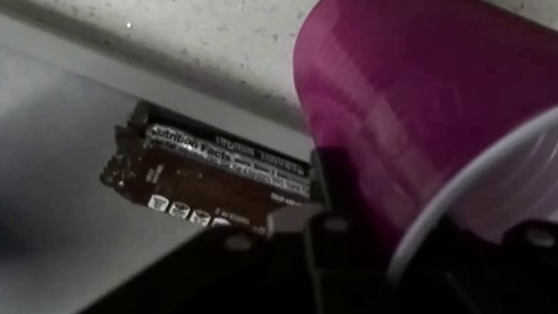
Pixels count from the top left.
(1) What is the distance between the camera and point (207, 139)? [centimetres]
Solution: Its depth is about 26.2 centimetres.
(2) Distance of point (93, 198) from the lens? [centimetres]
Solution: Looks like 28.3 centimetres.
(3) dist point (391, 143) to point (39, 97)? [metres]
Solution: Looks like 0.163 metres.
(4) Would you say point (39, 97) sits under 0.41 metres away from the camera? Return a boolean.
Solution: True
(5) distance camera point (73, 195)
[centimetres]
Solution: I'd estimate 28.1 centimetres.
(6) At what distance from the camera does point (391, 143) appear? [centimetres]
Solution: Maybe 14.0 centimetres.
